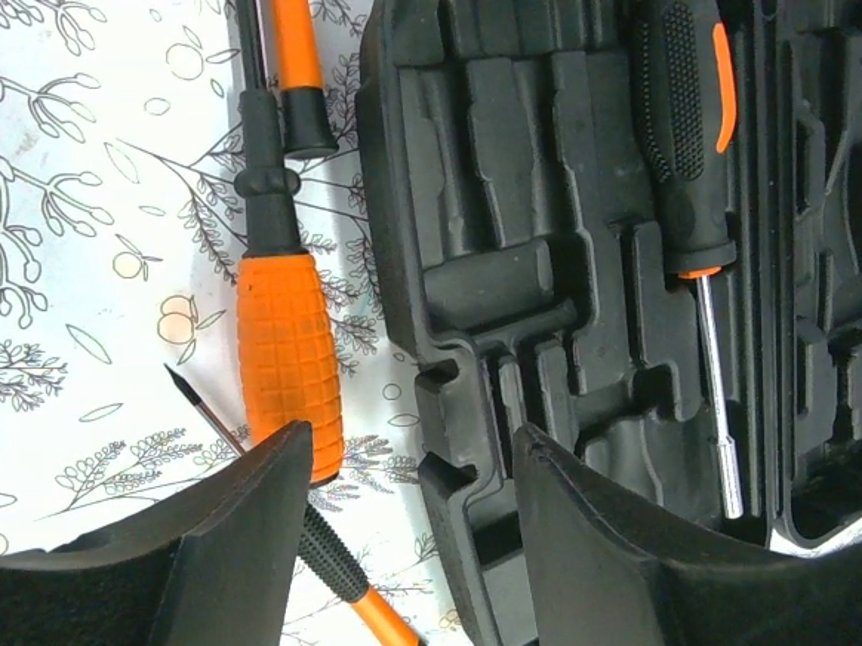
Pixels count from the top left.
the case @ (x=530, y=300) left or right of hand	Right
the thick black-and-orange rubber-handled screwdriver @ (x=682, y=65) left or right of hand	Right
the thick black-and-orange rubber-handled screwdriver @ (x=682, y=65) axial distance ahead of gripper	10.7 cm
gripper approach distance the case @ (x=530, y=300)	5.8 cm
